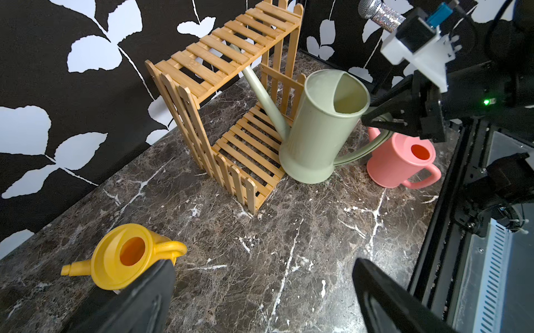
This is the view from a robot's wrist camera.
The yellow can at pixel (121, 256) sits 12.1 in from the camera.
In my own camera frame, to point at the shelf rack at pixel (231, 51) I have to go up.
The distance from the fingertips to the pink can at pixel (401, 161) is 17.7 in.
The approach depth from the fingertips to the shelf rack is about 11.7 in.
Along where the gripper points, the separation between its tips and the pale green watering can at pixel (318, 130) is 10.1 in.
